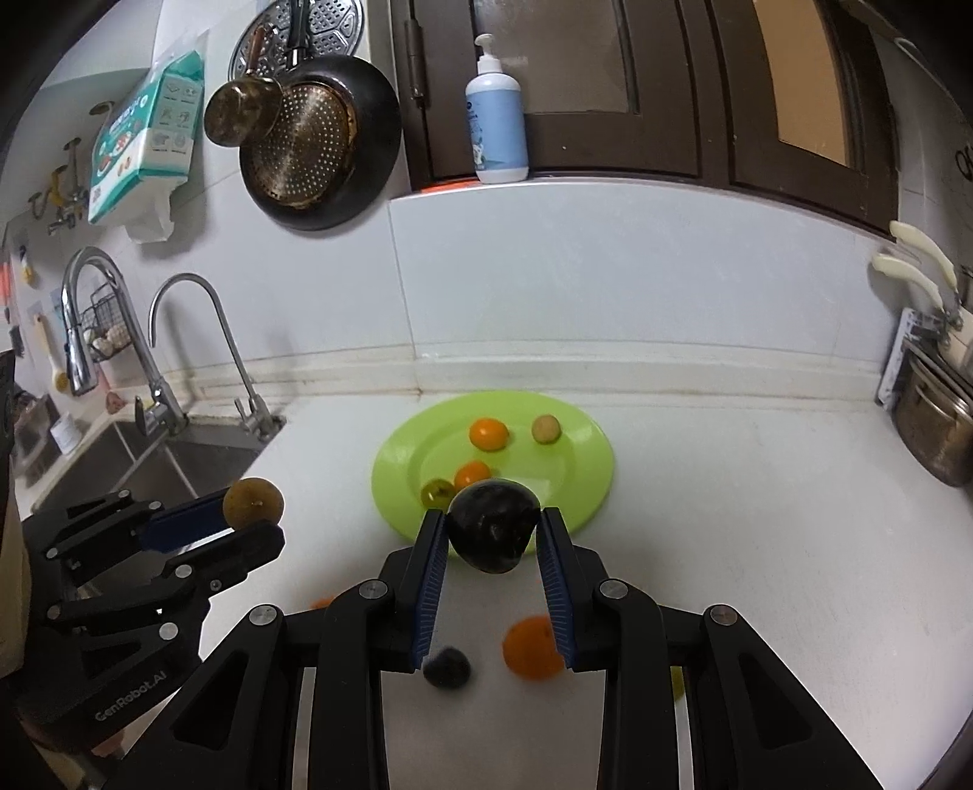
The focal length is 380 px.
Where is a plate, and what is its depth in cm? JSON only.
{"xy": [569, 473], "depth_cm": 32.3}
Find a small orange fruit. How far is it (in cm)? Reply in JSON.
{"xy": [488, 434], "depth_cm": 35.3}
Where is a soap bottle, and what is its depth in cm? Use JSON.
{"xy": [494, 110], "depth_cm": 28.9}
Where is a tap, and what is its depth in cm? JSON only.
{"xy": [261, 423], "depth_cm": 45.0}
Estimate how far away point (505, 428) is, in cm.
35.7
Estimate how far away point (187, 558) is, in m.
0.089
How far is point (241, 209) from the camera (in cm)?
36.9
